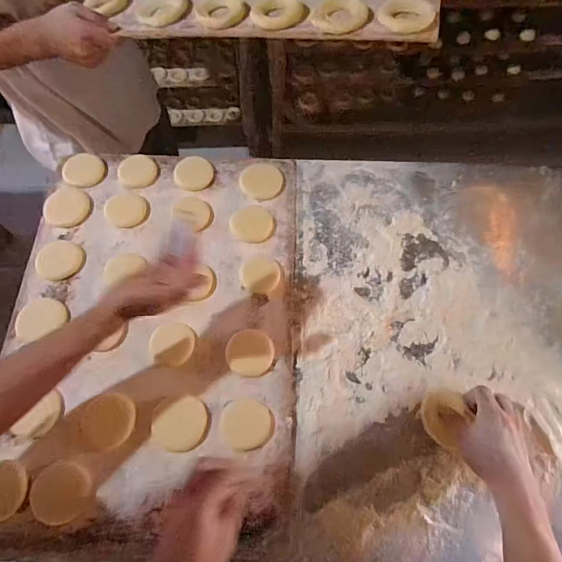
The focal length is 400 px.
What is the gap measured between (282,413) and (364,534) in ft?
0.57

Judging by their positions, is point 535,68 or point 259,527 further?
point 535,68

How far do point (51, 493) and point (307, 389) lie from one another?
0.36 m

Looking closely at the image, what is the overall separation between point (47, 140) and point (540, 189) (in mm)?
1010

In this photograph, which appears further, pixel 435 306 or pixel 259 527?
pixel 435 306

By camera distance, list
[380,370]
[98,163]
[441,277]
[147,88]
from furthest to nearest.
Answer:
[147,88], [98,163], [441,277], [380,370]

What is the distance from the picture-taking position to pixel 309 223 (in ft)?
2.25

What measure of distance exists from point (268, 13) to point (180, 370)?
0.56m

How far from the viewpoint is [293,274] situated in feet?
2.11

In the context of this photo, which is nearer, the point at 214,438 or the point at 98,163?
the point at 214,438

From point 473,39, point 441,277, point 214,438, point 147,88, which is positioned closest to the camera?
point 214,438

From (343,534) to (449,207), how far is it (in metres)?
0.53

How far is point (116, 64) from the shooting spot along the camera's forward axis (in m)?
0.87

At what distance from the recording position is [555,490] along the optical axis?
0.52 m

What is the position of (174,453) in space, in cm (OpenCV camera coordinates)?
(-14.1, 22.8, 52.6)

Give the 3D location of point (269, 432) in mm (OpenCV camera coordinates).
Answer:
(-16, 205, 541)

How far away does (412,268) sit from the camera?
2.153ft

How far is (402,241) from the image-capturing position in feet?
2.21

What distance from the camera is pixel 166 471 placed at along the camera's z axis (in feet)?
1.70

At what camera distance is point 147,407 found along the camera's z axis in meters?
0.55

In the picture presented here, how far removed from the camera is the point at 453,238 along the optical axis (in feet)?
2.23

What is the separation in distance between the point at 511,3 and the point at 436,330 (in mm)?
1351

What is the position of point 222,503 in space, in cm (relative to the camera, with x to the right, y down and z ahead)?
(-5.9, 22.4, 40.0)
